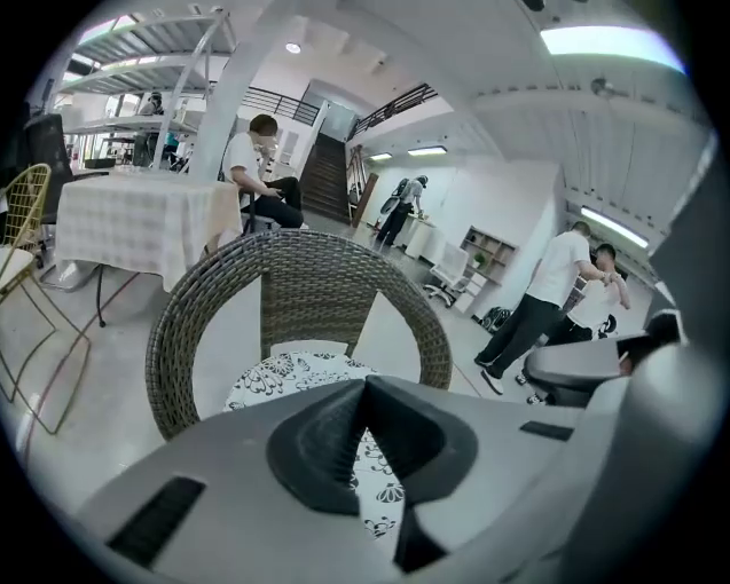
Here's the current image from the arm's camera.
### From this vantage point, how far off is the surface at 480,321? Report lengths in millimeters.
about 2350 millimeters

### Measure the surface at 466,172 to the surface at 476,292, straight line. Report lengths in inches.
about 96.4 inches

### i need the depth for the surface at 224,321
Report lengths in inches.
about 29.6 inches

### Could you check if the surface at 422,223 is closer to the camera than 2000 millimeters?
no

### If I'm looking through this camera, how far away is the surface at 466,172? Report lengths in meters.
about 2.655 meters

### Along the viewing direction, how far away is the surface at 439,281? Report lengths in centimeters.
about 285.3 centimeters

